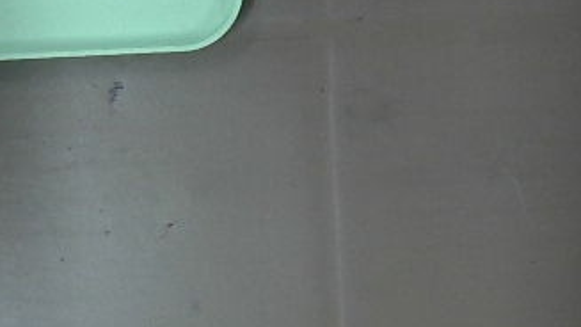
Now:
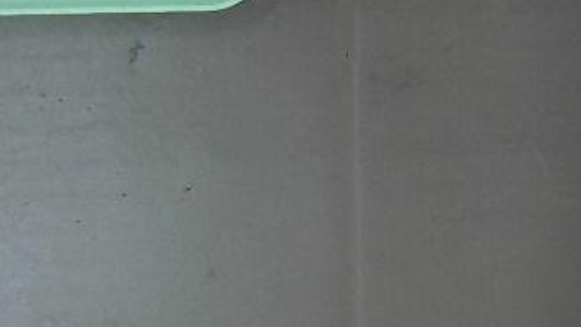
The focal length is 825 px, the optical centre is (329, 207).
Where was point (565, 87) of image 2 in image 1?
[538, 116]
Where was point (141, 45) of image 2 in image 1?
[119, 86]
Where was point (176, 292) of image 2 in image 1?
[161, 326]
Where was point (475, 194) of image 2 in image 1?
[453, 222]
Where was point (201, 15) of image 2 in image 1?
[178, 55]
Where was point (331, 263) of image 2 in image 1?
[313, 294]
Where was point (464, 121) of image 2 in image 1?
[440, 151]
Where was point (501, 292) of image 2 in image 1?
[483, 318]
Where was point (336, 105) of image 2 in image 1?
[313, 139]
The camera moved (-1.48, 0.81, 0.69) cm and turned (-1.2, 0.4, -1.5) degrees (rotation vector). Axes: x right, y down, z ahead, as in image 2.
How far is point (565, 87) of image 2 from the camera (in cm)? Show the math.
Match in image 1: (538, 116)
Lens distortion: small
Corrected for the turn = (538, 116) rotated by (1.2, -0.4, 1.5) degrees = (535, 104)
Shift in x = 535 − 565 = -30 px
Pixels from centre = 535 − 329 = 206 px
Depth = (focal length × move right − pixels from centre × move ahead) / shift = (825 × (-1.48) − 206 × 0.69) / (-30) = (-1221 − 142.14) / (-30) = -1363.14 / (-30) = 45.4 cm
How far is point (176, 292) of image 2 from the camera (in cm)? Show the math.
Match in image 1: (161, 326)
Lens distortion: small
Corrected for the turn = (161, 326) rotated by (1.2, -0.4, 1.5) degrees = (153, 304)
Shift in x = 153 − 176 = -23 px
Pixels from centre = 153 − 329 = -176 px
Depth = (focal length × move right − pixels from centre × move ahead) / shift = (825 × (-1.48) − (-176) × 0.69) / (-23) = (-1221 − (-121.44)) / (-23) = -1099.56 / (-23) = 47.8 cm
